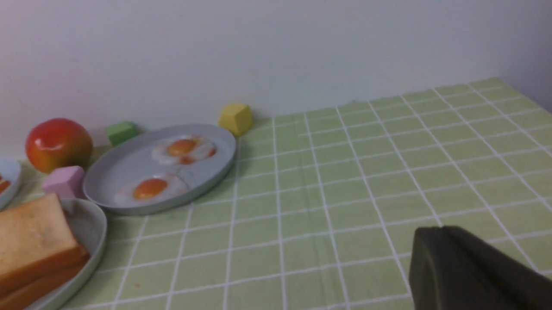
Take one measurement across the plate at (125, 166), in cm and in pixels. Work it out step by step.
Actual size ≈ 18.3 cm
Edges: (84, 192), (236, 147)
Size in pixels = sqrt((236 - 84)^2 + (192 - 147)^2) = 159 px
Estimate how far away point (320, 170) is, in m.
0.446
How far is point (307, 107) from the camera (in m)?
0.579
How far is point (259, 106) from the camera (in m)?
0.575
